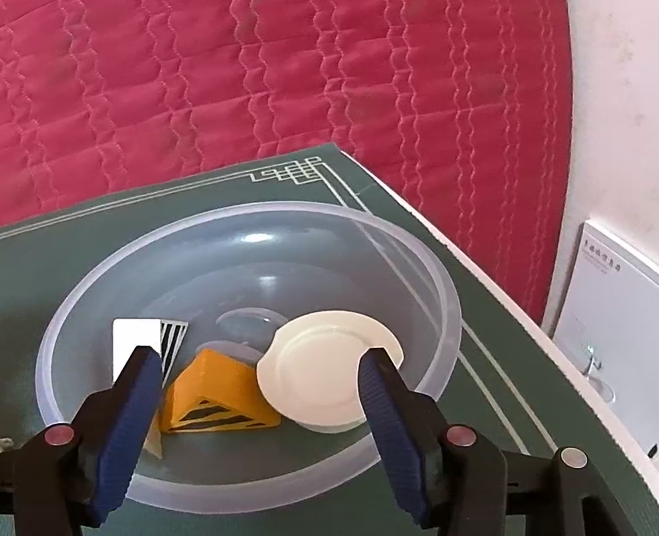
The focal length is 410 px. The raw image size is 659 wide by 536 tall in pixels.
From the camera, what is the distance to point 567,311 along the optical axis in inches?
31.80

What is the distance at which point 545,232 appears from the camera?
2.436 feet

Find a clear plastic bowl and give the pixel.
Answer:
[447, 308]

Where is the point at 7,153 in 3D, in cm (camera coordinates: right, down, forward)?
(-39.8, -14.2, 38.4)

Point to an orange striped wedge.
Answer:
(219, 399)

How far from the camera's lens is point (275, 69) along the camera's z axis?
0.455 metres

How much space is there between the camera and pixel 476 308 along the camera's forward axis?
23.8 cm

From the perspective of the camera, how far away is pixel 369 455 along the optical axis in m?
0.131

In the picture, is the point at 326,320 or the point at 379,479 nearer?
the point at 379,479

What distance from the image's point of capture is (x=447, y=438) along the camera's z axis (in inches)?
3.03

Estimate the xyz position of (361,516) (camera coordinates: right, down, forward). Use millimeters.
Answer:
(17, 98, 143)

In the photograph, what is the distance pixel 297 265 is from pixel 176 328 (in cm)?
9.6

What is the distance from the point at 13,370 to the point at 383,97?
0.511 m

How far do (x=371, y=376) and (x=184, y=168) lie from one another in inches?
17.39

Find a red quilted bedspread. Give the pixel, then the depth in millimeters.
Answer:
[150,14], 372 millimeters

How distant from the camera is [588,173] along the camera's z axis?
664 mm

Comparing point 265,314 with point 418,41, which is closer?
point 265,314

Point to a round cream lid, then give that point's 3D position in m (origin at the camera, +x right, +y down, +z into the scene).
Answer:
(326, 369), at (-0.001, 0.045, 0.181)

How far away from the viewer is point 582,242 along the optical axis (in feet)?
2.379

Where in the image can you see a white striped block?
(133,338)

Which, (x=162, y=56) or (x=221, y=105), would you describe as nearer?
(x=162, y=56)

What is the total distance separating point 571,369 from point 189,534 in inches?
7.84
